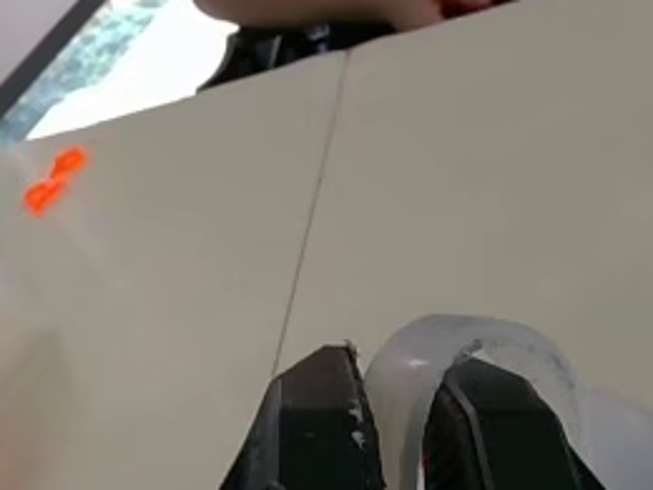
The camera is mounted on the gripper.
Do you think the spot at pixel (634, 471) or the spot at pixel (455, 390) is closer to the camera?
spot at pixel (455, 390)
Do you think the spot at pixel (214, 16) or the spot at pixel (66, 355) is closer to the camera?
spot at pixel (66, 355)
Do you think the spot at pixel (340, 64) or the spot at pixel (546, 435) is closer to the camera?
spot at pixel (546, 435)
How far is the spot at pixel (455, 390) located from the spot at pixel (634, 471)? Measure in m. Digits only.
0.033
So how far away from us is the spot at pixel (277, 413) in this picture? Measure in m. Digits only.
0.080
distance the spot at pixel (546, 435) and the spot at pixel (66, 355)
Measure in m. Digits only.
0.513
